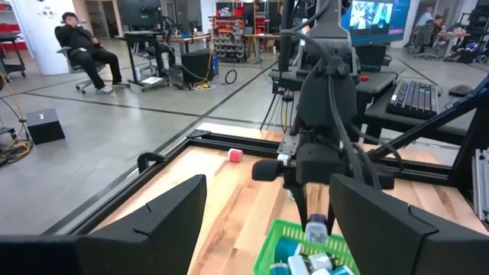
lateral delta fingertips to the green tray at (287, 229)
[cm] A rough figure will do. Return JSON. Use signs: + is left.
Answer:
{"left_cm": -6}
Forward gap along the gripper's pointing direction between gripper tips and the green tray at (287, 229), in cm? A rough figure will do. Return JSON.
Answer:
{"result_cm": 24}
